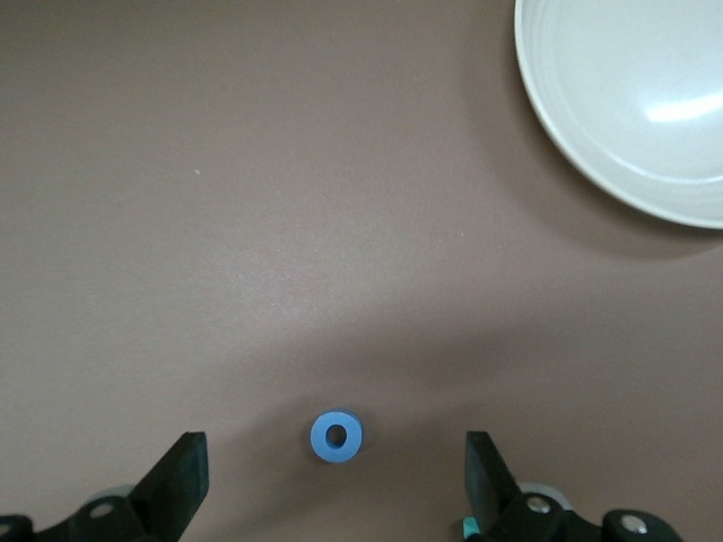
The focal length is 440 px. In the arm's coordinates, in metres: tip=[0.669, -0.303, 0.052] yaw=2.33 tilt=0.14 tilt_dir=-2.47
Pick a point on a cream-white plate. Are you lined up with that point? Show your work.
Cream-white plate: at (624, 73)
Where the gripper would land: (343, 403)
Error right in the picture ~ 0.153 m
Error up in the picture ~ 0.172 m
Picture right, in the arm's axes = (cos(yaw), sin(yaw)) = (cos(2.33), sin(2.33)) = (-0.688, 0.725)
Picture up, in the arm's axes = (-sin(yaw), cos(yaw)) = (-0.725, -0.688)
Move = error right * picture right + error up * picture up = 0.153 * (-0.688, 0.725) + 0.172 * (-0.725, -0.688) = (-0.230, -0.007) m
New position = tip + move = (0.669, -0.303) + (-0.230, -0.007) = (0.439, -0.310) m
Distance to move = sqrt((-0.230)**2 + (-0.007)**2) = 0.230 m
Lined up (within 0.02 m)? 0.230 >= 0.02, so no
